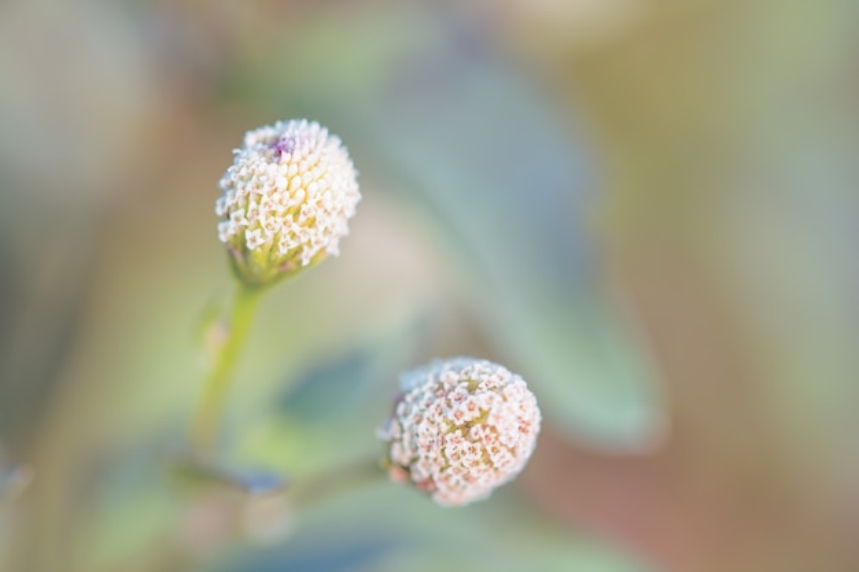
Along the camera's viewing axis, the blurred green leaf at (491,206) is 137 millimeters out.
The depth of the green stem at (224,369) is 103 millimeters.
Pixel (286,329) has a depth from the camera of 146 millimeters.
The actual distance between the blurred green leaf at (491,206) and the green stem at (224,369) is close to 39 millimeters.
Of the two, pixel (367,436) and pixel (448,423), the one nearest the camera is pixel (448,423).
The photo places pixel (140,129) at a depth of 147 millimeters.
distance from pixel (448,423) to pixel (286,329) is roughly 56 millimeters
